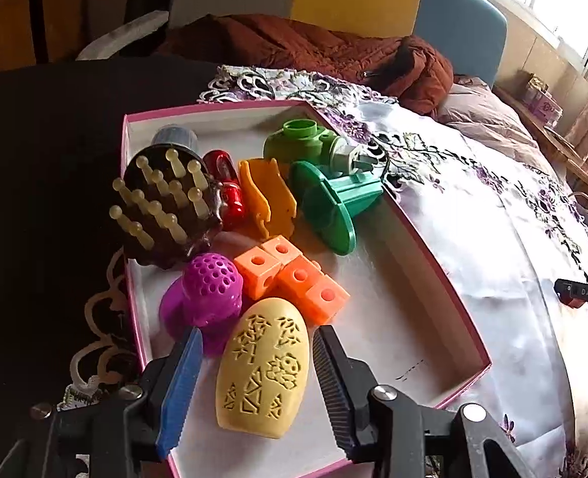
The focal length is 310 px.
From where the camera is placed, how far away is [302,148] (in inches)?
9.01

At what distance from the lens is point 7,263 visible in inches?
6.09

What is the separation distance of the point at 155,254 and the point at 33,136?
0.272m

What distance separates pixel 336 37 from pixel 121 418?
91.1cm

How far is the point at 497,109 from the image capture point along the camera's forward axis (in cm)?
65.5

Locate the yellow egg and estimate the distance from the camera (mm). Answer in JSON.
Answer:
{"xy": [264, 375], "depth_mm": 132}

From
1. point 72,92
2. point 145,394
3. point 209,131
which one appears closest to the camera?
point 145,394

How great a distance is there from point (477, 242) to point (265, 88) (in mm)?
310

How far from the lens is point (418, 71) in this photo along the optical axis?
624 millimetres

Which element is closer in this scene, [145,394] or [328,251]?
[145,394]

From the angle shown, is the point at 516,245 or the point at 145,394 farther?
the point at 516,245

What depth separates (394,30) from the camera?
781mm

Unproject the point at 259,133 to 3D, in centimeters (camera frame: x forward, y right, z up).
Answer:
(30.1, -3.3, 10.6)

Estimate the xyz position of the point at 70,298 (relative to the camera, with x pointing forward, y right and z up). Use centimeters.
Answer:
(15.6, -13.8, -3.7)

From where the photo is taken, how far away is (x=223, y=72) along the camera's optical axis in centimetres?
36.2

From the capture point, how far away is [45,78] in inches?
13.31

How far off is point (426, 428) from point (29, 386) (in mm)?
193

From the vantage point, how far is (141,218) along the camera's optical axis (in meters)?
0.141
